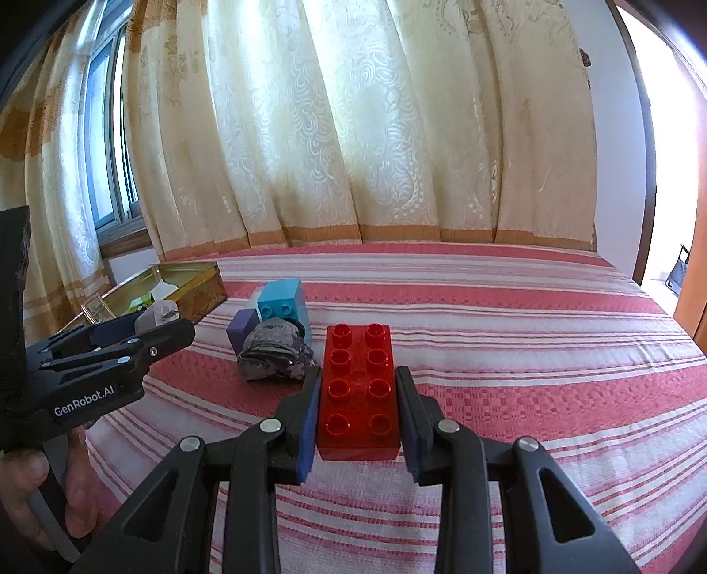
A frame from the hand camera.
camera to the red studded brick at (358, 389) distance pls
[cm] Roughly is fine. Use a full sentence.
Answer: From the lens, the red studded brick at (358, 389) is about 10 cm away.
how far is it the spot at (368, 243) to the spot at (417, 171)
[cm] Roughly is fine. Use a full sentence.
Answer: The distance from the spot at (368, 243) to the spot at (417, 171) is 17 cm.
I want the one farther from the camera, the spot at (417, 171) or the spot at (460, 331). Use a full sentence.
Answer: Measured from the camera, the farther of the spot at (417, 171) and the spot at (460, 331) is the spot at (417, 171).
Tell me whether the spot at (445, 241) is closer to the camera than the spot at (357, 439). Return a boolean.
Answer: false
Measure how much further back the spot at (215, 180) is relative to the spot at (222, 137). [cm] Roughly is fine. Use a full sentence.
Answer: The spot at (215, 180) is farther from the camera than the spot at (222, 137) by 7 cm.
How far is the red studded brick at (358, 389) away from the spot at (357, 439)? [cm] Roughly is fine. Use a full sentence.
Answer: The Euclidean distance from the red studded brick at (358, 389) to the spot at (357, 439) measures 2 cm.
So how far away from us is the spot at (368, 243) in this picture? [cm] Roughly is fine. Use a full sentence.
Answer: Measured from the camera, the spot at (368, 243) is 52 cm away.
